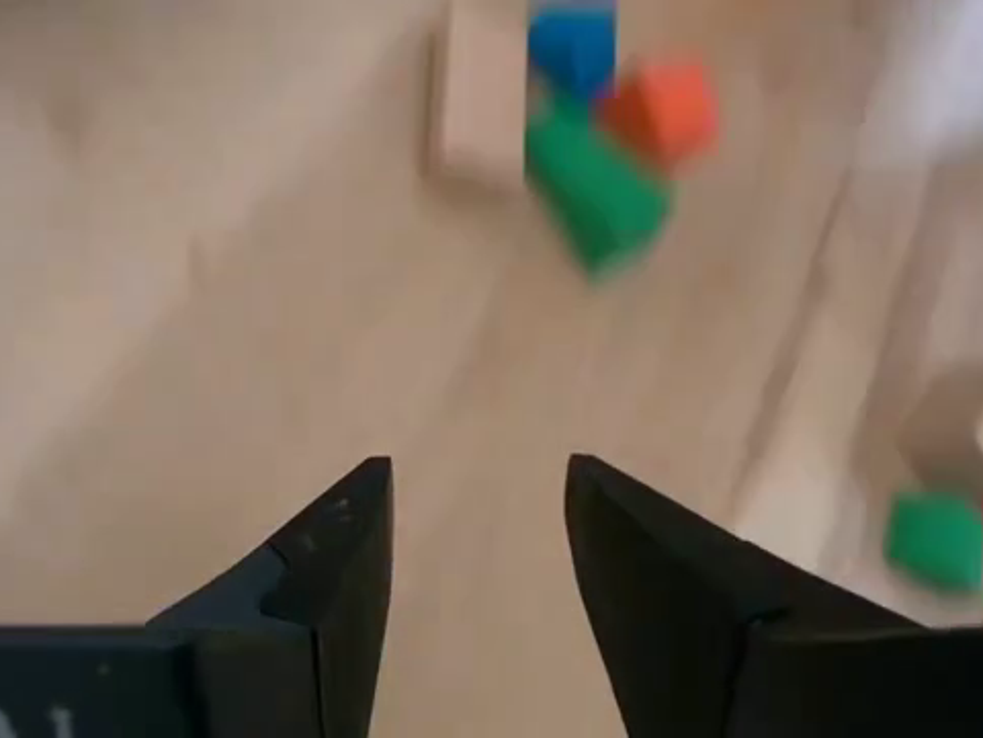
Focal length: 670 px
(1) After releasing the tan brick at <480, 113>, which way in the camera image should the wrist move to get to the red-orange block at <666, 107>, right or left?
Solution: right
(2) Moving a pointer leftward across the image, is the red-orange block at <666, 107> reached after the tan brick at <480, 113>?
Solution: no
